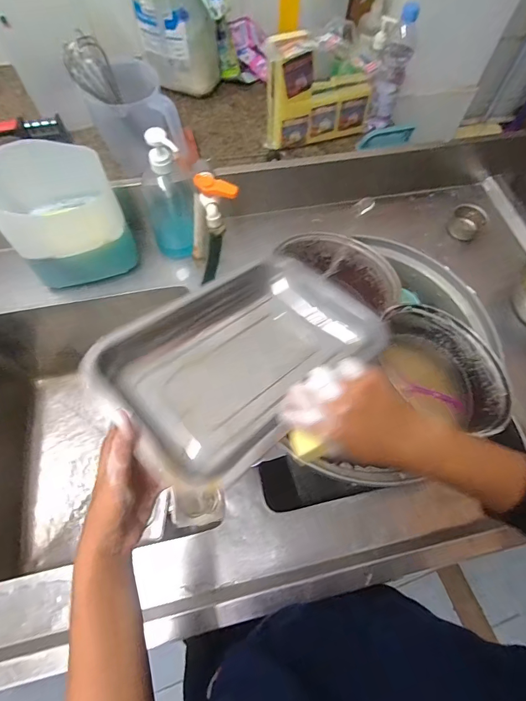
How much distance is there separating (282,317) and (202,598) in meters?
0.402

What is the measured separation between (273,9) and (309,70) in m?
0.407

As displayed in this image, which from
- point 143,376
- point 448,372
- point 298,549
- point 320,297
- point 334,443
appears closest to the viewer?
point 334,443

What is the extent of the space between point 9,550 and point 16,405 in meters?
0.314

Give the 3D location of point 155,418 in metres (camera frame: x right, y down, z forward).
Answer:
(-0.110, 0.070, 0.377)

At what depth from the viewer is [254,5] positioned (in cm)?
97.0

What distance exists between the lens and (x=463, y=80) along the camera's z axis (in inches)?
38.52

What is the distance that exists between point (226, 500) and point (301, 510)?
0.117m

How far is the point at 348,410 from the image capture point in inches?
12.03

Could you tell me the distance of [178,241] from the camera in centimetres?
74.8

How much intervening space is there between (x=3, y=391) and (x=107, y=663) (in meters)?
0.737

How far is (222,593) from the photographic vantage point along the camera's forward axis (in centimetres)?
51.9

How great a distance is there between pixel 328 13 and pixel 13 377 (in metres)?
1.155

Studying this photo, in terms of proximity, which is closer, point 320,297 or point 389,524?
point 320,297

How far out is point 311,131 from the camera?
2.822 feet

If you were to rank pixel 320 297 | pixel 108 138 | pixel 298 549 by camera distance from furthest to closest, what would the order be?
pixel 108 138
pixel 298 549
pixel 320 297

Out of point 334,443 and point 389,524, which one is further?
point 389,524

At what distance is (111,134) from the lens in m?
0.751

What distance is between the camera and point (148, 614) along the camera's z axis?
46.7 cm

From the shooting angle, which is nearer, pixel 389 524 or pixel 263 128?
pixel 389 524

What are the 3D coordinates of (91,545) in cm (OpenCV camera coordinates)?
(-14.2, 16.2, 30.5)

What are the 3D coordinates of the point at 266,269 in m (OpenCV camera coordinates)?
(0.004, -0.111, 0.505)

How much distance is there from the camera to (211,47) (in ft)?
2.880
